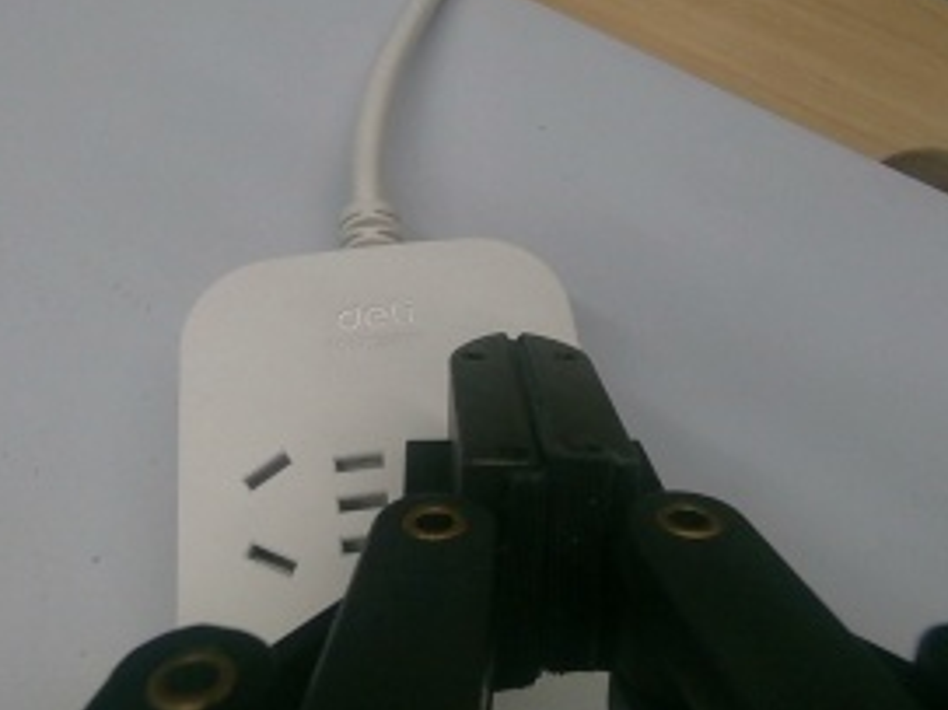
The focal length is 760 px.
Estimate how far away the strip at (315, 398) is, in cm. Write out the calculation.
True span ~ 7.0 cm
Edges: (179, 547), (463, 238)
Span in the image = sqrt((463 - 179)**2 + (547 - 238)**2) = 420 px
Distance from the camera = focal length * true span / span in the image = 760 * 7.0 / 420 = 12.7 cm
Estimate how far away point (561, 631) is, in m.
0.07
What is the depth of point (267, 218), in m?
0.18
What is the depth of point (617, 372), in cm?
16.2
